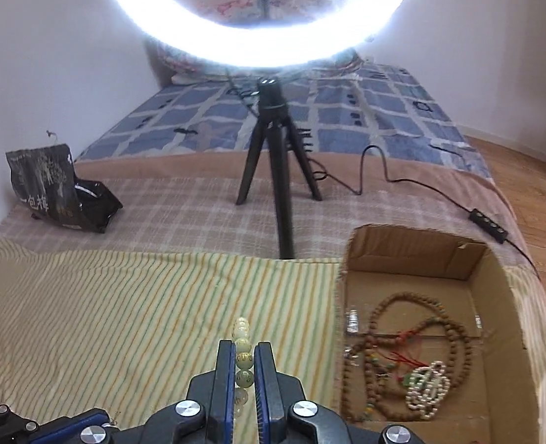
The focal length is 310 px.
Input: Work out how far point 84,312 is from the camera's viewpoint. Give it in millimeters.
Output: Around 297mm.
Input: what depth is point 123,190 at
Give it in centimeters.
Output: Around 48.8cm.
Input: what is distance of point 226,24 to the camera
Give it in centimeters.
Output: Around 22.7cm.
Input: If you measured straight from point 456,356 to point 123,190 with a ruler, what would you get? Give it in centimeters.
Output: Around 54.0cm.
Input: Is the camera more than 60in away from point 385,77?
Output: No.
